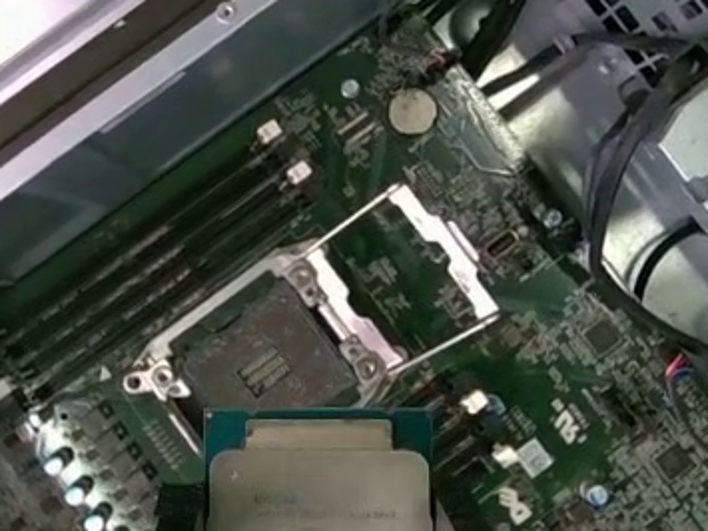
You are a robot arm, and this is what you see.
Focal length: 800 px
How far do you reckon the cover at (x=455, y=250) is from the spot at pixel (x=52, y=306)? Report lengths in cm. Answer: 16.6 cm
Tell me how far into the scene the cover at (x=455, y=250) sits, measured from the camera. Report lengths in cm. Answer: 29.0 cm
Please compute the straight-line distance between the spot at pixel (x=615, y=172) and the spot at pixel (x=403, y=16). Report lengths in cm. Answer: 11.3 cm
